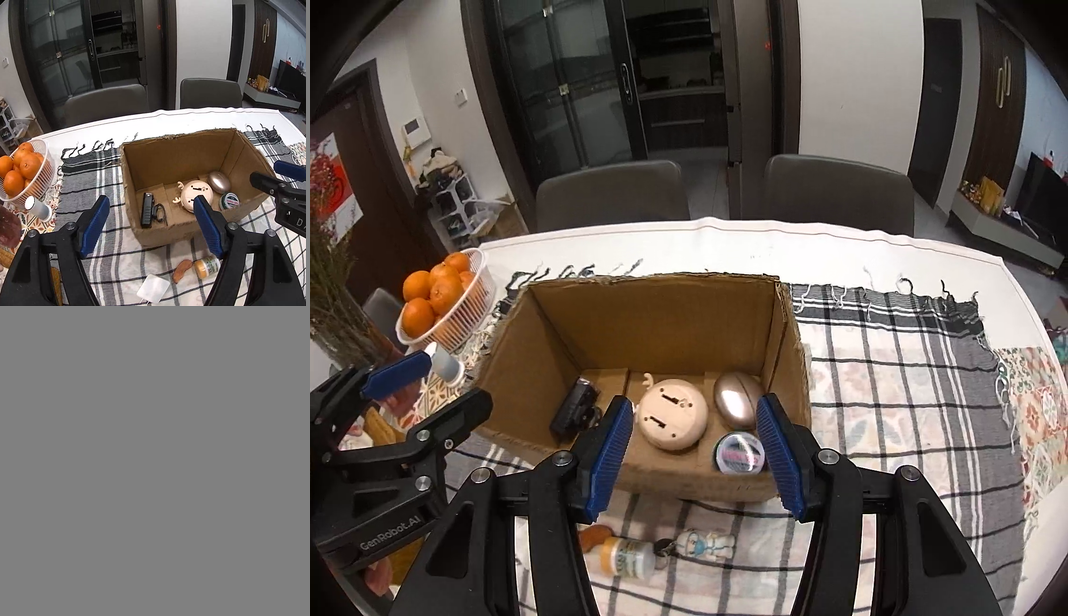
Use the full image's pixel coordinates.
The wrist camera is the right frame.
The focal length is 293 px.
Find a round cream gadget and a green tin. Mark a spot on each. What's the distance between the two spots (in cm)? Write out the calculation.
Round cream gadget: at (672, 420), depth ≈ 26.4 cm
Green tin: at (740, 454), depth ≈ 23.9 cm
Gap in the image plane ≈ 6.6 cm
Depth gap = 26.4 - 23.9 = 2.5 cm
Straight-line distance = √(gap in the image plane² + depth gap²) = √(6.6² + 2.5²) = 7.1 cm
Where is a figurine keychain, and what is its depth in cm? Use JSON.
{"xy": [706, 545], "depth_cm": 20.3}
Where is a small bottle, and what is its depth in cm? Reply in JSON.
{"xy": [628, 557], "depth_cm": 18.4}
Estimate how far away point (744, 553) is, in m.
0.209
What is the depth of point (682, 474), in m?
0.132
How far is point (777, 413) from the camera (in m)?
0.100
